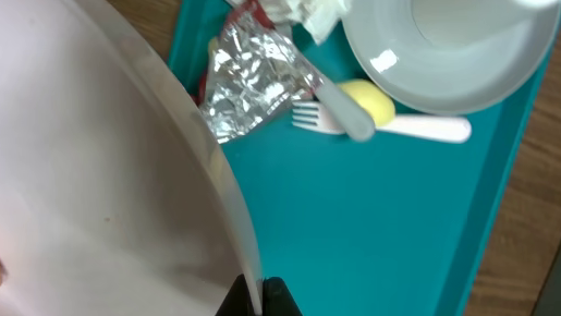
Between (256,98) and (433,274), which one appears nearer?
(256,98)

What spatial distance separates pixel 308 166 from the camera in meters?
0.305

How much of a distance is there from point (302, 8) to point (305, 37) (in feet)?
0.151

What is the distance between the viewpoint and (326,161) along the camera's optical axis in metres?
0.307

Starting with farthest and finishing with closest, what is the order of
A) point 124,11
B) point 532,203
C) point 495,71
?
point 532,203 → point 495,71 → point 124,11

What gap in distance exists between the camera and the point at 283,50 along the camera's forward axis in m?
0.249

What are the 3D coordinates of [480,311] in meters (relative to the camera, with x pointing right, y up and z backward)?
(0.194, -0.148, -0.348)

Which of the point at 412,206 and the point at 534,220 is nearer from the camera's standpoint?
the point at 412,206

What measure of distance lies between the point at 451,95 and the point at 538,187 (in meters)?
0.130

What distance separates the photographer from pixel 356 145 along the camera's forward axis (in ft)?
1.013

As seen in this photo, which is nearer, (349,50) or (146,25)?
(146,25)

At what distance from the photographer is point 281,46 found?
0.247 metres

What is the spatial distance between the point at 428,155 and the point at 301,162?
0.114m

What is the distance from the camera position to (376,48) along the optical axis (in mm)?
296

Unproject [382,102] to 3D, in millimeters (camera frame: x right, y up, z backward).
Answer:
(81, 44, -289)

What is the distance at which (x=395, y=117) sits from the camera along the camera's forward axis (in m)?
0.302

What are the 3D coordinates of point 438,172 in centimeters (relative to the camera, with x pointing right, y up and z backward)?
(14.0, -1.3, -32.3)

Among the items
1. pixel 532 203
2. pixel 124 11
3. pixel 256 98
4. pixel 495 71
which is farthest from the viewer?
pixel 532 203

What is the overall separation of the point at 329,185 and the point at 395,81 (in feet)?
0.338

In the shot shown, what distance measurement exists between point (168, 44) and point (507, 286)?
38.3 cm

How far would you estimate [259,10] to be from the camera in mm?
236

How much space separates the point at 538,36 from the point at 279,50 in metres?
0.228

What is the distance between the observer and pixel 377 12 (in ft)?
0.972
